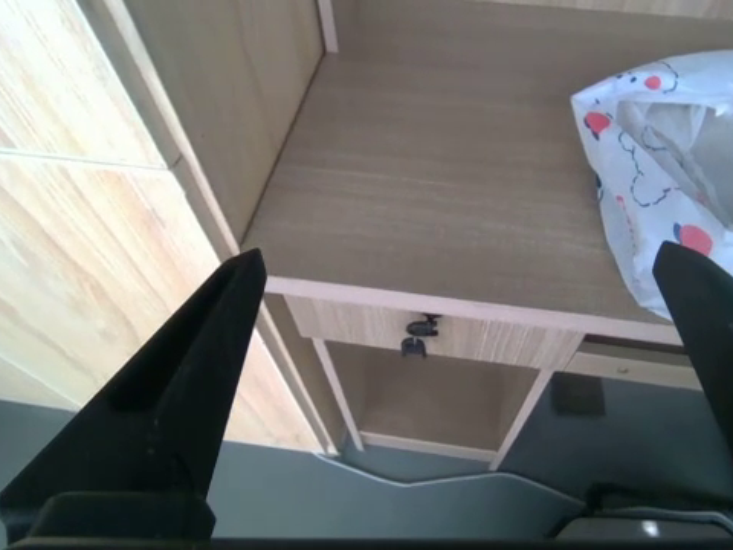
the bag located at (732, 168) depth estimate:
46.8 cm
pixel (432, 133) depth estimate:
52.6 cm
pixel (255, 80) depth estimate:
45.1 cm
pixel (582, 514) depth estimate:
92.5 cm
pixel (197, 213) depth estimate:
39.8 cm
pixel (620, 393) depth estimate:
105.0 cm
